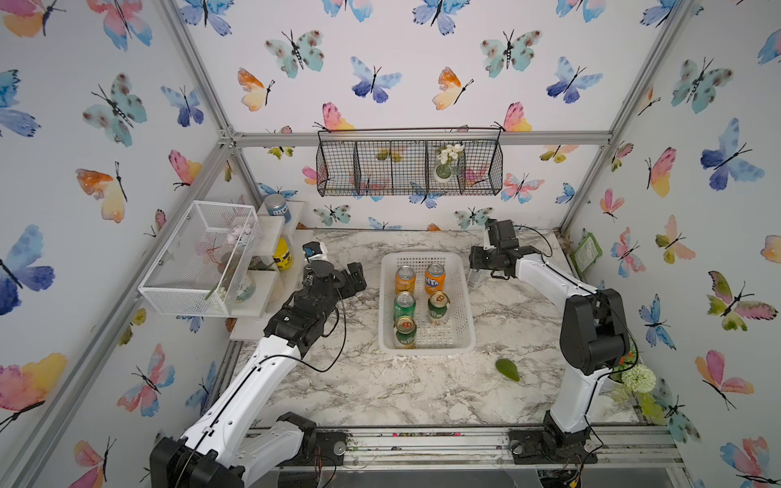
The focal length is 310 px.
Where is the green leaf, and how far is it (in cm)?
(505, 365), 87.8 cm
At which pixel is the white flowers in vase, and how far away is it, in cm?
(442, 172), 97.4 cm
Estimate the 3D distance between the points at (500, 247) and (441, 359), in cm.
37.7
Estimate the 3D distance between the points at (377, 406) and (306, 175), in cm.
78.2
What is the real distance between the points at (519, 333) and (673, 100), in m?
0.725
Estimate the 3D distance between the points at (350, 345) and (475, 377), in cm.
37.7
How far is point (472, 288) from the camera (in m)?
1.036
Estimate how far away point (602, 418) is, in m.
0.801
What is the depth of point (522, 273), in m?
0.679
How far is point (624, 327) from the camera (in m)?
0.522
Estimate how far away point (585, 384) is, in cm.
55.7
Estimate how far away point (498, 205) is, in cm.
116.6
